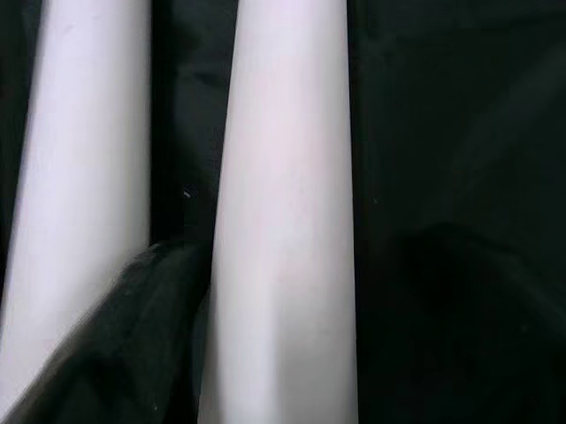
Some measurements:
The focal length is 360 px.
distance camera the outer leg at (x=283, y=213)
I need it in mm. About 79 mm
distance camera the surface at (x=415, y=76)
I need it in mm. About 107 mm
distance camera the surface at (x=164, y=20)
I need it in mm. About 115 mm
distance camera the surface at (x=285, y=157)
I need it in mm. About 82 mm
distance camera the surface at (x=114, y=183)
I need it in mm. About 87 mm
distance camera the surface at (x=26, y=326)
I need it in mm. About 76 mm
